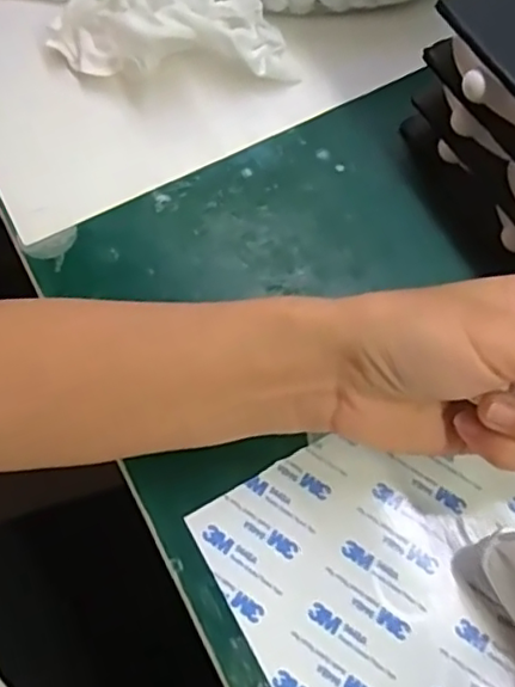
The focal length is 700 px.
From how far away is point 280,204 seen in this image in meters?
0.364

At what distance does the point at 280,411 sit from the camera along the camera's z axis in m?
0.271

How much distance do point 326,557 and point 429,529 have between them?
0.146ft

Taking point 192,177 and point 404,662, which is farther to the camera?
point 192,177

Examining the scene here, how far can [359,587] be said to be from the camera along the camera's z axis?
0.949 ft

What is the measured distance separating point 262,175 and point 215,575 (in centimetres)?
20.2

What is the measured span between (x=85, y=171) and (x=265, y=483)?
228 millimetres

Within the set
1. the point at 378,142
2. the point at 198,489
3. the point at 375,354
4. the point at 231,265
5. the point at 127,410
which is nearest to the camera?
the point at 375,354

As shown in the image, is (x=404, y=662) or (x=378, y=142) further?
(x=378, y=142)

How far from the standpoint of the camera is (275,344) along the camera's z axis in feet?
0.850

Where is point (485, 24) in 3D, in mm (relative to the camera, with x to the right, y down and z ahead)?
(98, -138, 293)

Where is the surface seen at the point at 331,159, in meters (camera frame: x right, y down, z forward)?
(0.040, -0.101, 0.377)

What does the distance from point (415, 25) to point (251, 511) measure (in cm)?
30.0

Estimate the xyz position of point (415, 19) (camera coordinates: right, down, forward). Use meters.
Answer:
(0.095, -0.197, 0.411)

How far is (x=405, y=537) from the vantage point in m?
0.298

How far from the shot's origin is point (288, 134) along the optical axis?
0.382 metres

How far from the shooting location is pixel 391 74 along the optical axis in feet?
1.313

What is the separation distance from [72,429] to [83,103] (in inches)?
8.51

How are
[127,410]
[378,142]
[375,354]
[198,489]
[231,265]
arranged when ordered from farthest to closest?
[378,142]
[231,265]
[198,489]
[127,410]
[375,354]

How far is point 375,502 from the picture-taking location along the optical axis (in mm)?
304

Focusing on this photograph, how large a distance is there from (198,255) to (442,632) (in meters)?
0.198

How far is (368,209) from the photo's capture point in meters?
0.365

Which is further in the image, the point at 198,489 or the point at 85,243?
the point at 85,243
